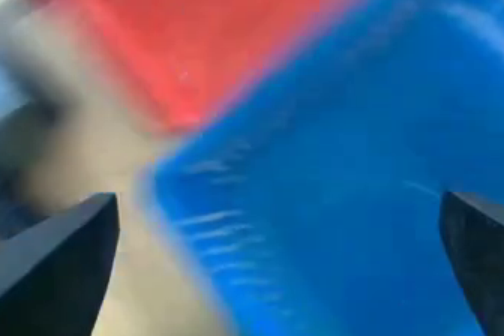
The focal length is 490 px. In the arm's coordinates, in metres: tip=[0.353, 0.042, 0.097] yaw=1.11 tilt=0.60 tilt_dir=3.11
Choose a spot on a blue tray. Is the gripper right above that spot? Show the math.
Blue tray: pixel (426, 153)
Spot straight below the gripper: (339, 223)
Gap right in the image: about 0.037 m
Gap up in the image: about 0.029 m
Image right, in the arm's axes = (cos(yaw), sin(yaw)) = (cos(1.11), sin(1.11)) = (0.445, 0.896)
Image up, in the arm's axes = (-sin(yaw), cos(yaw)) = (-0.896, 0.445)
Move = gap right * image right + gap up * image up = 0.037 * (0.445, 0.896) + 0.029 * (-0.896, 0.445) = (-0.010, 0.046) m
Target = tip + move = (0.353, 0.042) + (-0.010, 0.046) = (0.343, 0.088) m
Length of the move = sqrt((-0.010)^2 + 0.046^2) = 0.047 m
Lined up (within 0.02 m)? 0.047 >= 0.02, so no
